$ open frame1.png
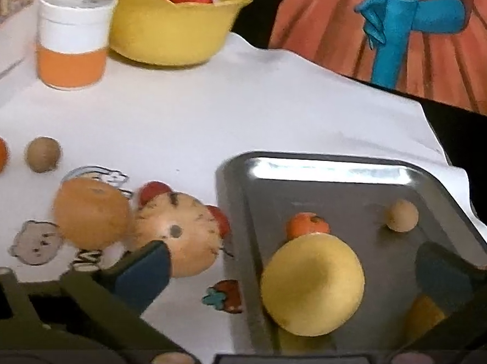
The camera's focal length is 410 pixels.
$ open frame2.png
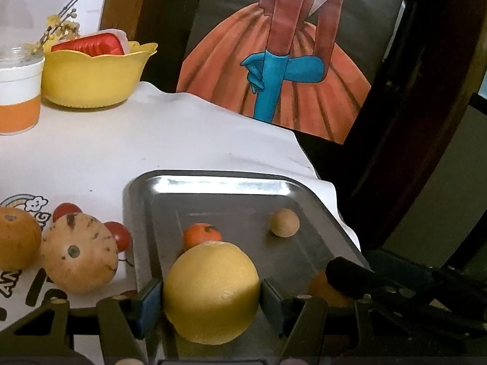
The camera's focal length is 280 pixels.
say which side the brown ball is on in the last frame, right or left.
left
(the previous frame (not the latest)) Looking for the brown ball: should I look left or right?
left
